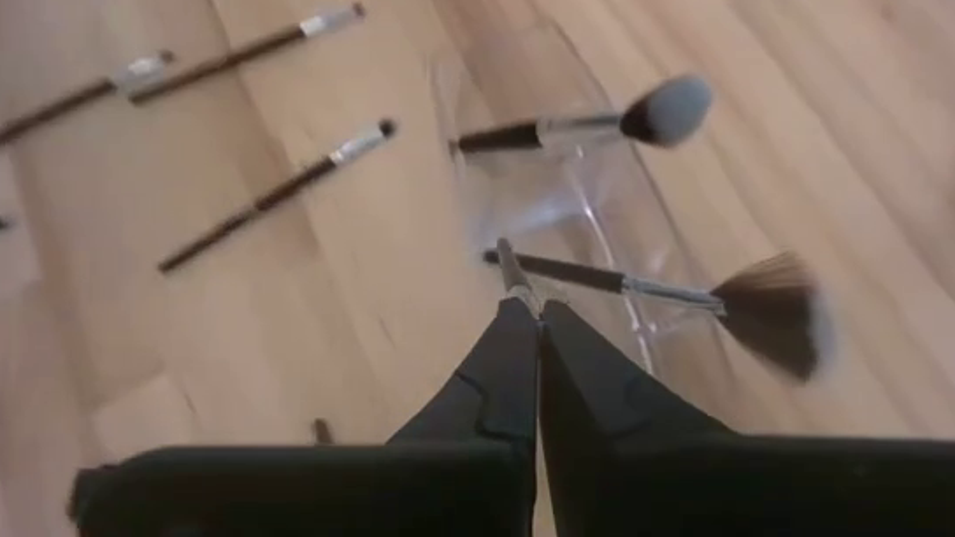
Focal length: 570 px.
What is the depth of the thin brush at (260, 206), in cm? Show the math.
Physical span: about 14.2 cm
Opposite edges: (158, 268), (394, 125)
Span in pixels = sqrt((394 - 158)^2 + (268 - 125)^2) = 276 px
Depth = focal length * physical span / span in pixels = 570 * 14.2 / 276 = 29.3 cm
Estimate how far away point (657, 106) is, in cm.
17.9
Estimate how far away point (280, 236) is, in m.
0.293
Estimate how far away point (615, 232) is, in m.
0.280
